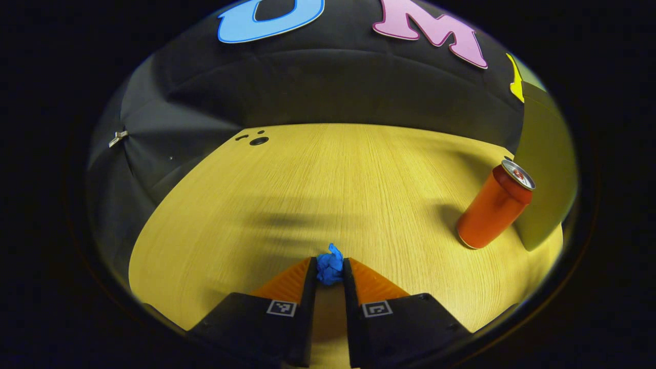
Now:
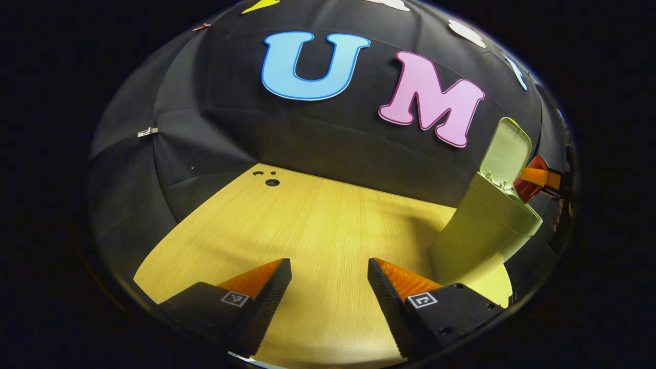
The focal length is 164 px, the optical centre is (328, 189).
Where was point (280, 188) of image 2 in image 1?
[268, 144]
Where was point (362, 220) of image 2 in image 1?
[398, 164]
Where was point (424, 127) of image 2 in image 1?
[436, 43]
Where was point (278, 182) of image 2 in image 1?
[266, 139]
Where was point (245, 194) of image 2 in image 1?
[222, 163]
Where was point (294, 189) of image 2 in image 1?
[288, 141]
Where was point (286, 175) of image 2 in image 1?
[278, 130]
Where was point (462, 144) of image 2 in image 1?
[484, 66]
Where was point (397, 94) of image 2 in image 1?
[388, 13]
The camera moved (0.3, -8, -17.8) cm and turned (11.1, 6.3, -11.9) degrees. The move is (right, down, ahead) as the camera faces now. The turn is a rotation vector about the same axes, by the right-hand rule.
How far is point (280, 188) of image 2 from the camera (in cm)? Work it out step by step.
Same point in image 1: (268, 144)
Lens distortion: too large to triangulate
Depth ≈ 55.4 cm
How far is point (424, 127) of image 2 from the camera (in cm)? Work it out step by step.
Same point in image 1: (436, 43)
Lens distortion: too large to triangulate
Depth ≈ 43.4 cm
